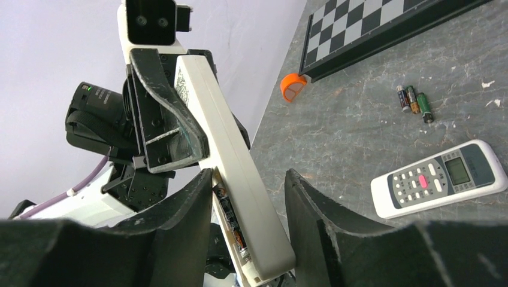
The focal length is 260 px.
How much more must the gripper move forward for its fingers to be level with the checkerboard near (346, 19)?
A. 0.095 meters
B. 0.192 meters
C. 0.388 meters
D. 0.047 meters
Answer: C. 0.388 meters
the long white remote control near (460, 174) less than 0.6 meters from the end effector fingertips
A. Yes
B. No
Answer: A. Yes
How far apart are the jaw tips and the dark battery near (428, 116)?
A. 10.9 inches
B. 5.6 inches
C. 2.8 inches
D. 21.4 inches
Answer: A. 10.9 inches
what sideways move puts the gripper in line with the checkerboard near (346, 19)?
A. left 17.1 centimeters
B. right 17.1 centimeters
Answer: B. right 17.1 centimeters
